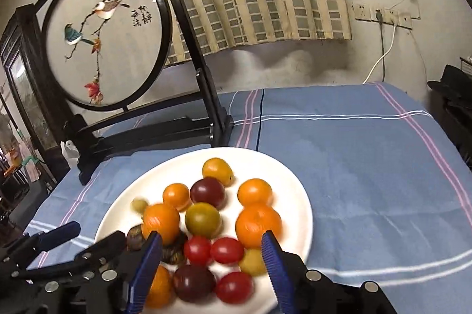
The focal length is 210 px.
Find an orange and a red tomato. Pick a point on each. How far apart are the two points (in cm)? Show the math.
Orange: at (257, 219), depth ~ 18.2 cm
Red tomato: at (234, 288), depth ~ 14.7 cm
Gap across the image ~ 5.4 cm
Depth gap = 18.2 - 14.7 = 3.5 cm
Total distance = sqrt(gap across the image**2 + depth gap**2) = sqrt(5.4**2 + 3.5**2) = 6.4 cm
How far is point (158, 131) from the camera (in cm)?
38.5
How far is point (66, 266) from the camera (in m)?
0.10
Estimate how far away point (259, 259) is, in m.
0.17
